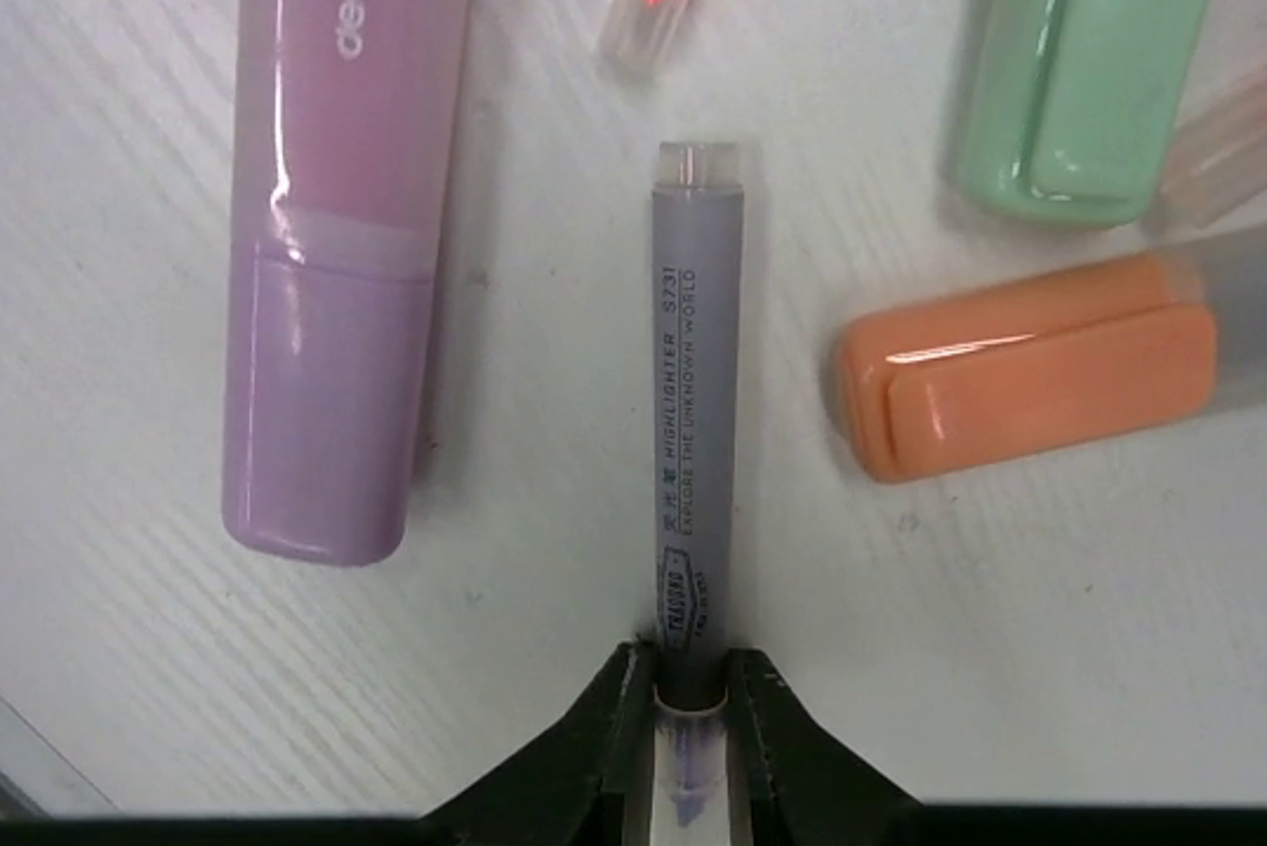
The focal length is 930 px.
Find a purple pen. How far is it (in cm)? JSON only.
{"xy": [698, 375], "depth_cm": 12.0}
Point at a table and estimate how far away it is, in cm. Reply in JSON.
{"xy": [156, 611], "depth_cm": 14.3}
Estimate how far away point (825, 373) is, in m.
0.129
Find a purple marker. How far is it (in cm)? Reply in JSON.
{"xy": [333, 281], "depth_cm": 10.9}
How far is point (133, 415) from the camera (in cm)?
12.9
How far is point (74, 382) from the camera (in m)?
0.127
